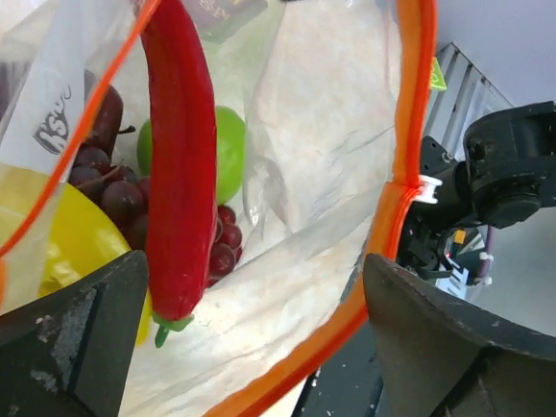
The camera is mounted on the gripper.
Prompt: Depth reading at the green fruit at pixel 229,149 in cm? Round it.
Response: Roughly 28 centimeters.

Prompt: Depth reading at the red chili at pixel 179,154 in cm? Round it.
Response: Roughly 16 centimeters.

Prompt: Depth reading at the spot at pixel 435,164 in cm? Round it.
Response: Roughly 49 centimeters.

